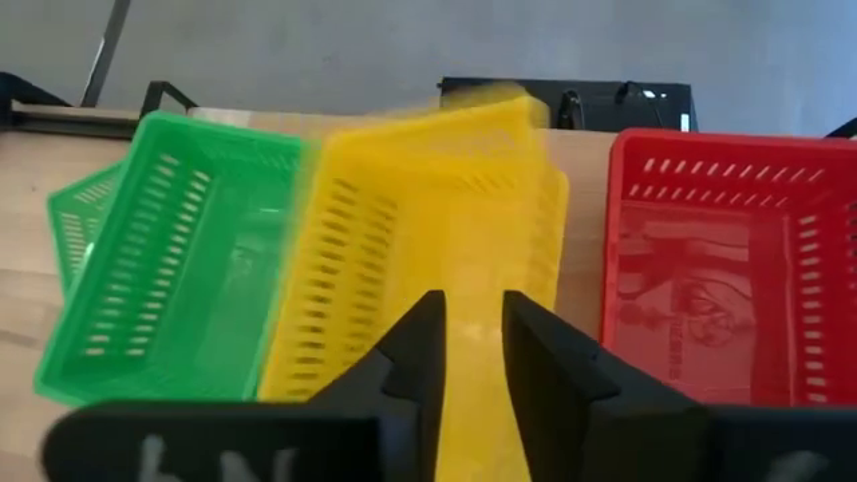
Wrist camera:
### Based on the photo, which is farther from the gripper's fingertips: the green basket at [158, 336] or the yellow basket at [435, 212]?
green basket

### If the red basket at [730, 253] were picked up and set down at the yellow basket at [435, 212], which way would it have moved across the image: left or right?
left

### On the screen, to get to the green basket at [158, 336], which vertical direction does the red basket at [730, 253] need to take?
down

